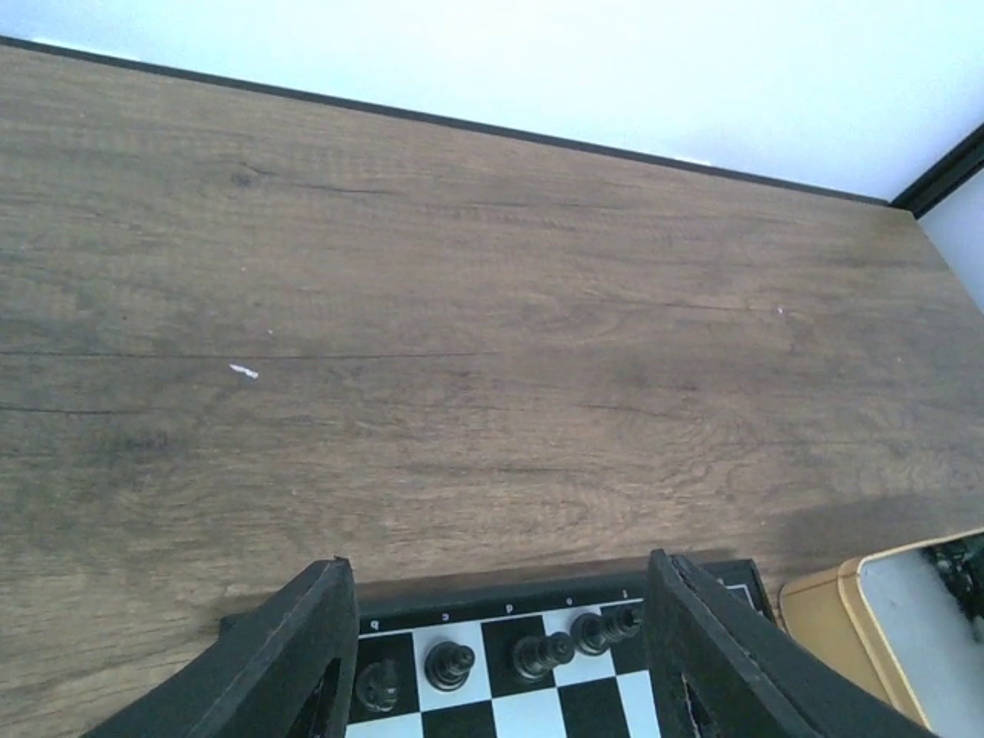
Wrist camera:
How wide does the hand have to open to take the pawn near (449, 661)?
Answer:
I'd put it at 1.9 centimetres.
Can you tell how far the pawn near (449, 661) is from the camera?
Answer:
It's 25.2 centimetres away.
